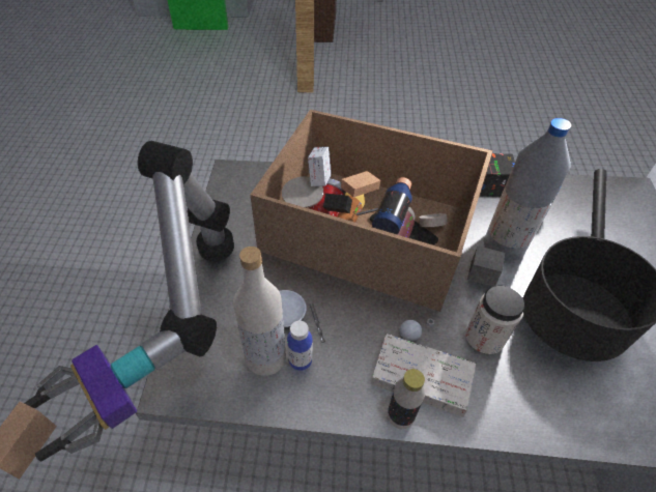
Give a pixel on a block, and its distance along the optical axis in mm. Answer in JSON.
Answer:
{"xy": [486, 266], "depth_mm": 1001}

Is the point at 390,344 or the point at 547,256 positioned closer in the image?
the point at 390,344

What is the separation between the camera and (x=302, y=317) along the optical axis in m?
0.950

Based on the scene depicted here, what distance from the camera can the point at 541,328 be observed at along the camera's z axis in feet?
3.095

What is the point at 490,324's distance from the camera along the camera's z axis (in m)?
0.863

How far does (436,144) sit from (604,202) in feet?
1.097

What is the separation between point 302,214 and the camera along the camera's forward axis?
0.932 m

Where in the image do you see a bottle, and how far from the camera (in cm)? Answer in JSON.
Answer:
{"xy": [406, 399], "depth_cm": 75.7}

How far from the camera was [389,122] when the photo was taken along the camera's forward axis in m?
2.386

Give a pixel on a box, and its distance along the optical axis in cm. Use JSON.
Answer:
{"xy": [319, 167], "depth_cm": 98.7}

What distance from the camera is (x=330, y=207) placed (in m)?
0.971

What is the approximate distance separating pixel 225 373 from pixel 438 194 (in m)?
0.625

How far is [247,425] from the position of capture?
83.0 centimetres

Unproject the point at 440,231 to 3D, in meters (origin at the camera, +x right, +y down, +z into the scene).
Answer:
(0.246, -0.032, 1.121)

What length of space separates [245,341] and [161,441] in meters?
0.789

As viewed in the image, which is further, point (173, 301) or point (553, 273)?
point (553, 273)

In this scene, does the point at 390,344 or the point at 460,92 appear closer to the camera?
the point at 390,344

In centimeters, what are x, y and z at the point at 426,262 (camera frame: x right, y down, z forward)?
(17.2, 3.0, 90.1)

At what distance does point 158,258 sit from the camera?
1822 mm

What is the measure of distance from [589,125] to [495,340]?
1884 mm
